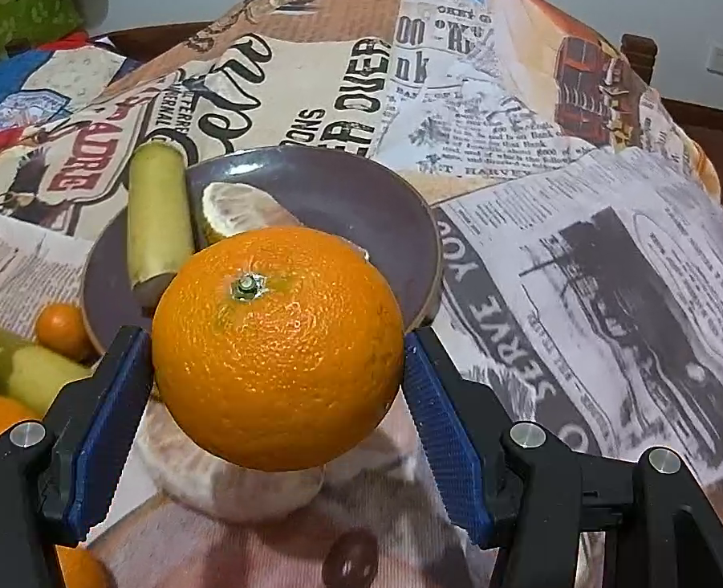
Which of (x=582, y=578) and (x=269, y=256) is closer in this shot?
(x=269, y=256)

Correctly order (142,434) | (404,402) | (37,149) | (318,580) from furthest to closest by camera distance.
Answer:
(37,149) → (404,402) → (142,434) → (318,580)

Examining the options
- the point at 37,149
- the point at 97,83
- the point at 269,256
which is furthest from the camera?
the point at 97,83

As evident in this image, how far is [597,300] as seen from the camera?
25.6cm

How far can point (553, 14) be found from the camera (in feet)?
1.717

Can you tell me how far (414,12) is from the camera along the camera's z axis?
50.7cm

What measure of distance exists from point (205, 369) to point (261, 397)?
14mm

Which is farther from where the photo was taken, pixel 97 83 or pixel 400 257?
pixel 97 83

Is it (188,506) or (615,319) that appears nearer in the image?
(188,506)

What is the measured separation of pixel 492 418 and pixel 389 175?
0.225m

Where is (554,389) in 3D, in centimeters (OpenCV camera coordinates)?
(9.2, 4.7, 22.0)

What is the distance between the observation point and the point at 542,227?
285mm

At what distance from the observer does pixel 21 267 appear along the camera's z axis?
0.263m

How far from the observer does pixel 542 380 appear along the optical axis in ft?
0.732

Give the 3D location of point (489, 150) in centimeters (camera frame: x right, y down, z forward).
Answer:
(9.8, -10.3, 35.4)

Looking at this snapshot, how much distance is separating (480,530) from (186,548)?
0.144m

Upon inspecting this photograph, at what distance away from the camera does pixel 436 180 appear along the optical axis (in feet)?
1.038

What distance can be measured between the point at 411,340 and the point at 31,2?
170.0 cm

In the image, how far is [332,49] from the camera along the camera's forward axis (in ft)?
1.532

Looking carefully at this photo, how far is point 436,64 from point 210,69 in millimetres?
229

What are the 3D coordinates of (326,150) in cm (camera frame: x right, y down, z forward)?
(-2.2, -9.2, 31.3)

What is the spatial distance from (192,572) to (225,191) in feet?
0.692

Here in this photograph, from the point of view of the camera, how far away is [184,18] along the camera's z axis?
1.385 meters
